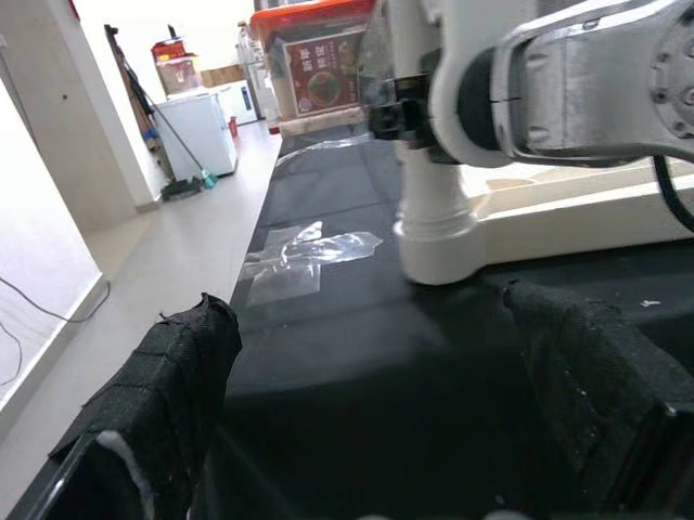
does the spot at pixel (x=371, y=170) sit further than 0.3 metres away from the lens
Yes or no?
Yes.
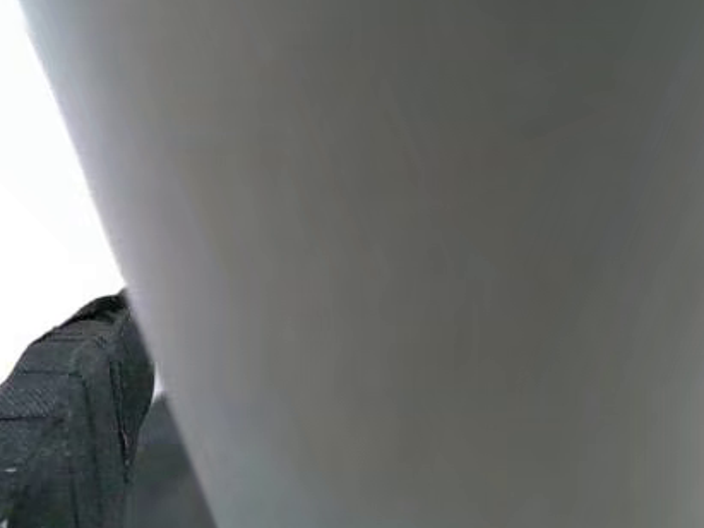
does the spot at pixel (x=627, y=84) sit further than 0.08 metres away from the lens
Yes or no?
No.
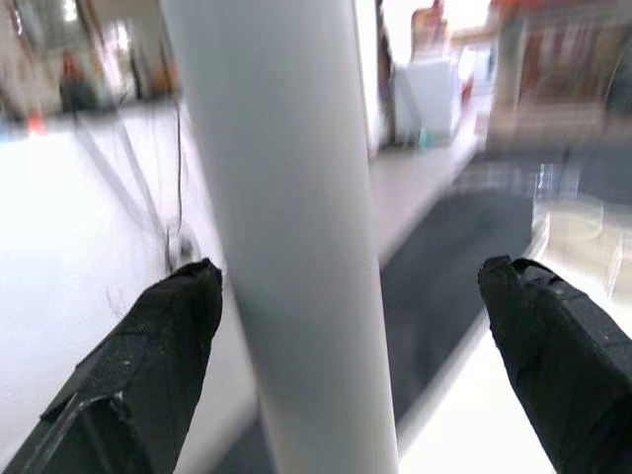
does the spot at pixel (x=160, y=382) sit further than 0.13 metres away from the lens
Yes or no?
No.
